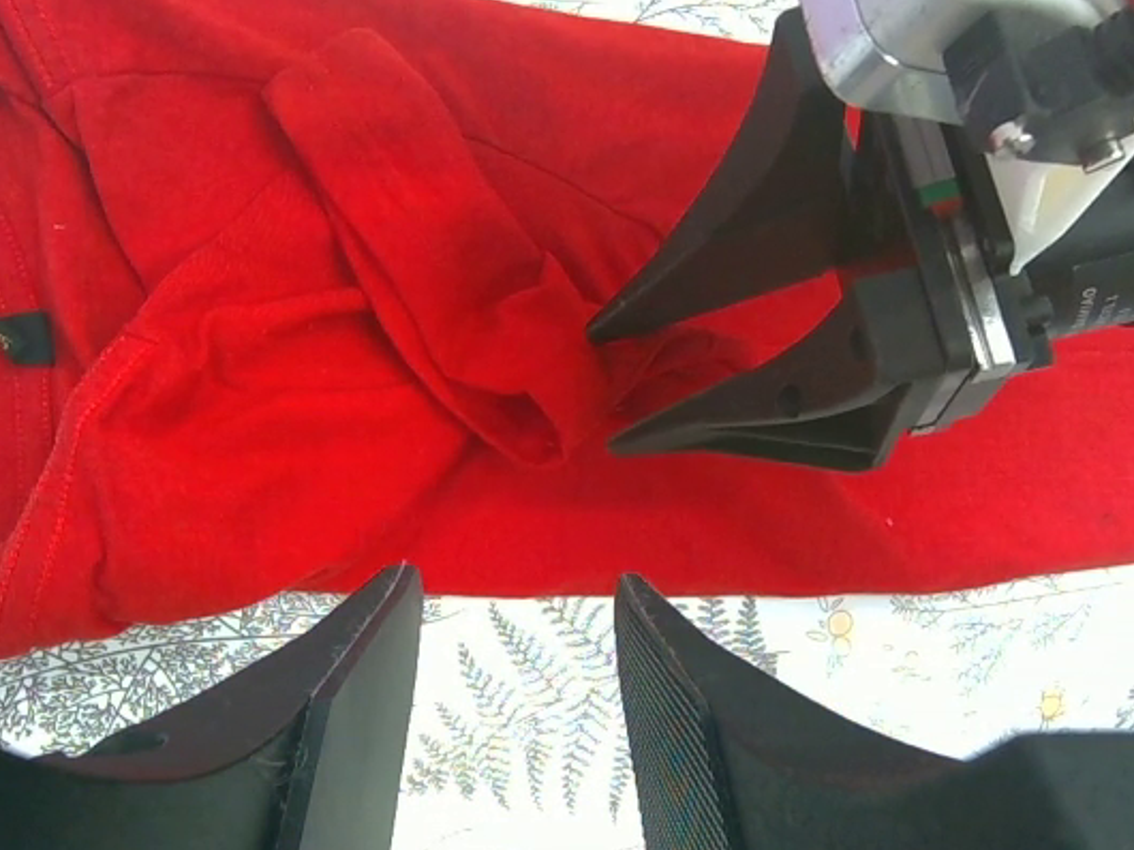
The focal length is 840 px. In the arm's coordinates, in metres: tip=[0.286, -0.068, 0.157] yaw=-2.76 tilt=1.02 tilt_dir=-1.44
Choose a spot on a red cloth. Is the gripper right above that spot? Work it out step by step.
Red cloth: pixel (317, 213)
Spot straight below the gripper: (355, 576)
Error right in the picture ~ -0.018 m
Error up in the picture ~ 0.115 m
Picture right, in the arm's axes = (cos(yaw), sin(yaw)) = (cos(-2.76), sin(-2.76)) = (-0.928, -0.372)
Picture up, in the arm's axes = (-sin(yaw), cos(yaw)) = (0.372, -0.928)
Move = error right * picture right + error up * picture up = -0.018 * (-0.928, -0.372) + 0.115 * (0.372, -0.928) = (0.059, -0.100) m
Goal = tip + move = (0.286, -0.068) + (0.059, -0.100) = (0.345, -0.168) m
Length of the move = sqrt(0.059**2 + (-0.100)**2) = 0.116 m
Lined up (within 0.02 m)? 0.116 >= 0.02, so no
